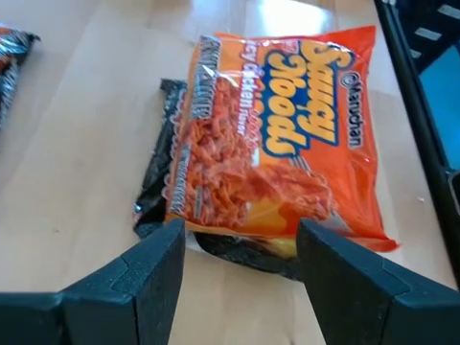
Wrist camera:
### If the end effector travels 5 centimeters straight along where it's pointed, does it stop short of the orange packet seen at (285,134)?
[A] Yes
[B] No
[A] Yes

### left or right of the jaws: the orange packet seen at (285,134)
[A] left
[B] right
[B] right

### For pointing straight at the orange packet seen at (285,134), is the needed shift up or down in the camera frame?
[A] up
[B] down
[A] up

